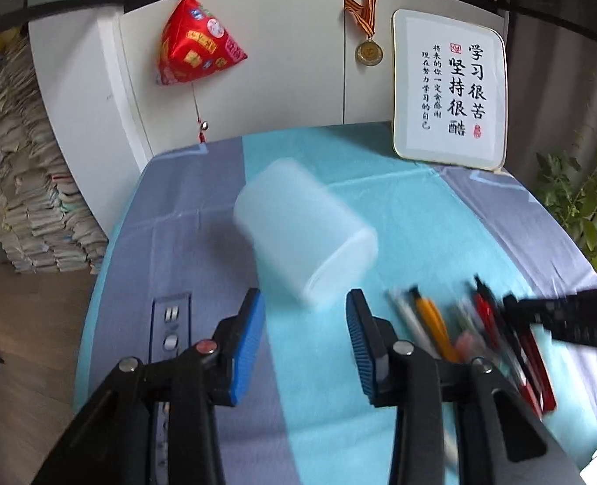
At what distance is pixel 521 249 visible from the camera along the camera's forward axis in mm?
227

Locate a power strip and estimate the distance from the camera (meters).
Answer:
(171,328), 0.198 meters

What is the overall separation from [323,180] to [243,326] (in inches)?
10.35

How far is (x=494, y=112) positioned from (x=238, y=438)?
494 mm

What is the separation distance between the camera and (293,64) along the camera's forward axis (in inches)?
20.52

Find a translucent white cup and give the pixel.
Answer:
[304,227]

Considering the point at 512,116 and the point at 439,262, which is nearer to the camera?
the point at 439,262

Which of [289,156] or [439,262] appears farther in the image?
[289,156]

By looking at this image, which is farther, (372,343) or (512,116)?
(512,116)

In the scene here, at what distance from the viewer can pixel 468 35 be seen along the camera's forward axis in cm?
25.2

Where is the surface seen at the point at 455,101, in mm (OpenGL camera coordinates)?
(227, 203, -302)

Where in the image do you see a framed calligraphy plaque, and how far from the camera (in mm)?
(449, 91), 299 mm

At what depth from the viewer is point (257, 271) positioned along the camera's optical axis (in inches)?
9.32

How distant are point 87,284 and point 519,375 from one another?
126.1cm

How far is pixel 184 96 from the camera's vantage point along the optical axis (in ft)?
1.75

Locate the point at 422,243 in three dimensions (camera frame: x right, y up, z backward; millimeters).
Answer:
(122, -2, -247)

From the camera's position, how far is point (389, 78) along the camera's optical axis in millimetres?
566

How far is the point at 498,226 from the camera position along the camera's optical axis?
0.836ft

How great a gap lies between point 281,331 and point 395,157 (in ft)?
0.96

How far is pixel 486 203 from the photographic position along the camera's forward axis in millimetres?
282
